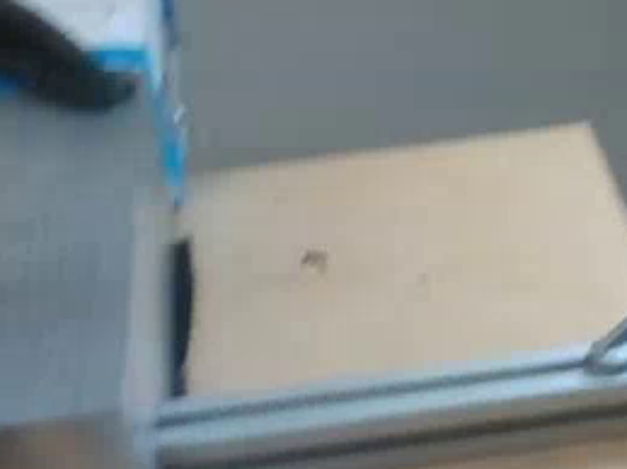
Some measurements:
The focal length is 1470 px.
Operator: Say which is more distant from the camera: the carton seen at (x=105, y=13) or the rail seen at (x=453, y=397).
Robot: Looks like the carton.
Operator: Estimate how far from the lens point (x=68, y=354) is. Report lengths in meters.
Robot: It's 0.552 m away.
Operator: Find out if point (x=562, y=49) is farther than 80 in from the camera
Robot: No.
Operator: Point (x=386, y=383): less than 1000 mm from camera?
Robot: Yes.
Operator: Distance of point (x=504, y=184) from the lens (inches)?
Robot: I'd say 30.3 in.
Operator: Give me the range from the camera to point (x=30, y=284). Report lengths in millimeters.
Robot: The camera is 598 mm from point (x=30, y=284).
